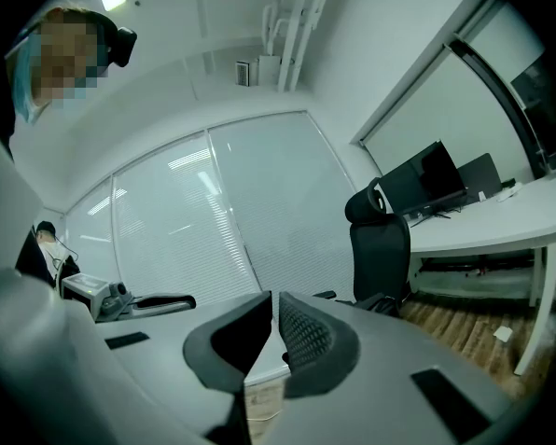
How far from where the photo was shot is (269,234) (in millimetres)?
1140

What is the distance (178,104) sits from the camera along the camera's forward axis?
1.309 meters

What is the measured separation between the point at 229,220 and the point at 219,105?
149.1cm

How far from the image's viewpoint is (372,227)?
0.595 m

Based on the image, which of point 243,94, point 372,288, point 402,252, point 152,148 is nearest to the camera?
point 402,252

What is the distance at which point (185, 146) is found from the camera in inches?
47.13

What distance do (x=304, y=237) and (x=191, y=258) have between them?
3.094 ft

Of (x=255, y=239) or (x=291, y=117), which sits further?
(x=291, y=117)

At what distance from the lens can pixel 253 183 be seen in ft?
3.985

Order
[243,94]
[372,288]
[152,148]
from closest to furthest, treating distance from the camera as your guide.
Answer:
1. [372,288]
2. [152,148]
3. [243,94]

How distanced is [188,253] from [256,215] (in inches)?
24.84

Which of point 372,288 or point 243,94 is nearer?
point 372,288

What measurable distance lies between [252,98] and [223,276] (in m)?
2.091

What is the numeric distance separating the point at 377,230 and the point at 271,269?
79.4cm

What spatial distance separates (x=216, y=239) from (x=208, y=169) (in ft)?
2.161

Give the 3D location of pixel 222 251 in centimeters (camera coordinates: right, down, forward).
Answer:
(-43.6, 22.9, 105.4)

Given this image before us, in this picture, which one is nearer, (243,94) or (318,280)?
(318,280)

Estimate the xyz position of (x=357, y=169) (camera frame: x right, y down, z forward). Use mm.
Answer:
(913, -605, 1442)

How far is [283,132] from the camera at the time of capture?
4.584 feet

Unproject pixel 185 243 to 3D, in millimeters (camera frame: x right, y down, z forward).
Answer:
(-754, 169, 1018)

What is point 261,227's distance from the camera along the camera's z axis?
3.753 ft

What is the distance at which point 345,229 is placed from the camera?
1259 millimetres

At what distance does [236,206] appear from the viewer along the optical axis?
1.149 meters
